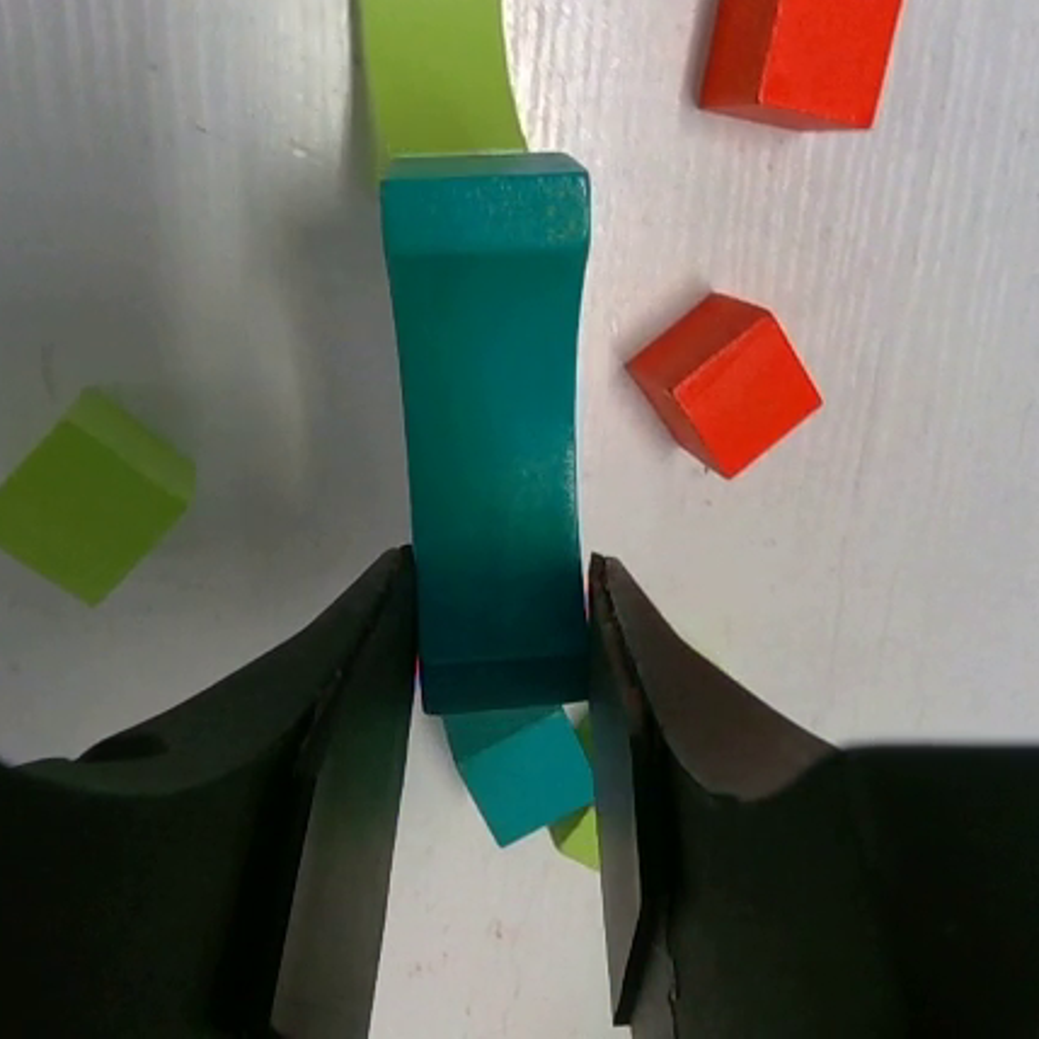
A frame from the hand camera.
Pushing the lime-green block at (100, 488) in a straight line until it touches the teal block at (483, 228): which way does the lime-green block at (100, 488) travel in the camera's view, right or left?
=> right
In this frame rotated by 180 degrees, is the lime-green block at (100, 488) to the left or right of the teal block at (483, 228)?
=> right
